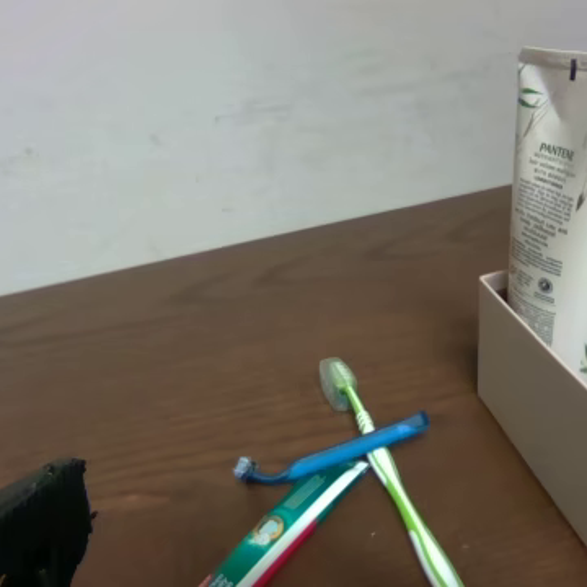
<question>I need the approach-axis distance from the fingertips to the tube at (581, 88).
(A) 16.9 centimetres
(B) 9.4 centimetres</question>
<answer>(A)</answer>
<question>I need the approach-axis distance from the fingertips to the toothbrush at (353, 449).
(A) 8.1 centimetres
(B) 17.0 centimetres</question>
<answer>(B)</answer>
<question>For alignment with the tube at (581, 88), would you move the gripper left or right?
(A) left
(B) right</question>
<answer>(B)</answer>
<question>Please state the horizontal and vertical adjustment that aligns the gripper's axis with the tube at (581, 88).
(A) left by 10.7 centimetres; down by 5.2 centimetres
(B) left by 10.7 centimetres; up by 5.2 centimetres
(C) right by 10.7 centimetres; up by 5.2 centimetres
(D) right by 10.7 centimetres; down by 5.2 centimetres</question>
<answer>(C)</answer>
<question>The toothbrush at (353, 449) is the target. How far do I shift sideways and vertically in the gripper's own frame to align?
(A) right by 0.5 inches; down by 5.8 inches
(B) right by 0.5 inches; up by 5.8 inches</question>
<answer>(A)</answer>
